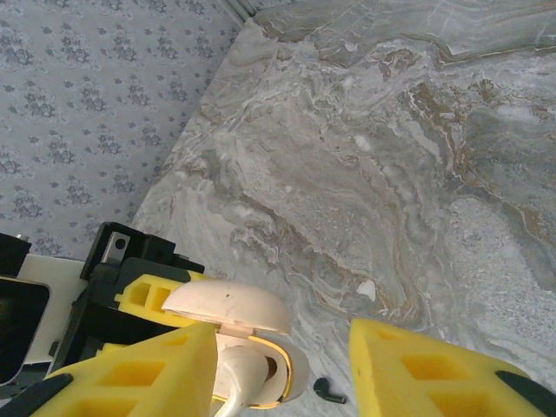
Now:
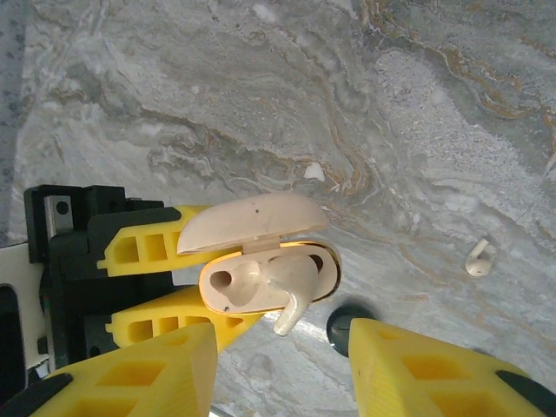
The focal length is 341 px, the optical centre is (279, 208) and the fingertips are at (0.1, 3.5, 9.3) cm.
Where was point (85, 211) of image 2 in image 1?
[138, 253]
